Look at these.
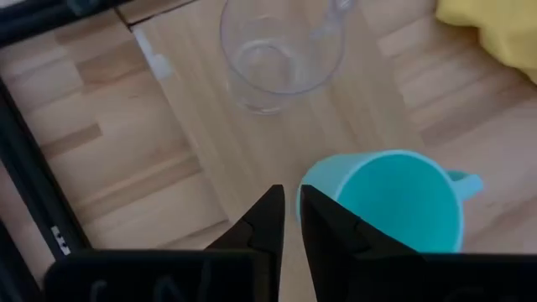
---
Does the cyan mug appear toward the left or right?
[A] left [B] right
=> B
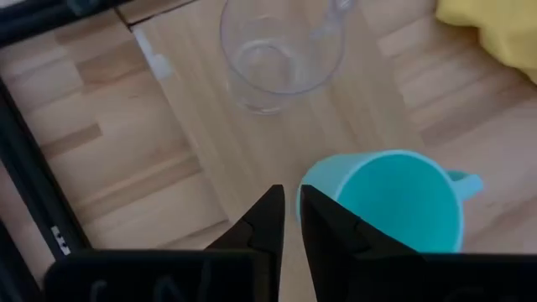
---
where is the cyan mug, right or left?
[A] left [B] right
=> B
